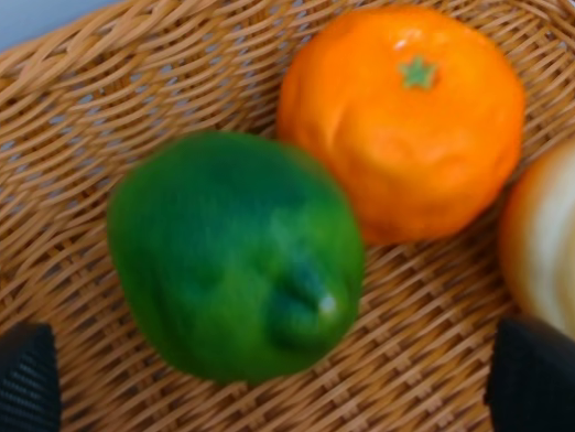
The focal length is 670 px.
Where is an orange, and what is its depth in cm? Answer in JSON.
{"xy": [402, 120], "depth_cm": 17.1}
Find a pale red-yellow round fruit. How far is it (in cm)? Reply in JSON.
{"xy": [556, 229], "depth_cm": 17.1}
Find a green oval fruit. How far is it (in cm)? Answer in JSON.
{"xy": [238, 257], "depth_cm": 13.8}
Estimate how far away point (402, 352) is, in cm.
21.3
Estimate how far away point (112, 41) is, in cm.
18.5
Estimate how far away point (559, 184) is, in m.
0.173
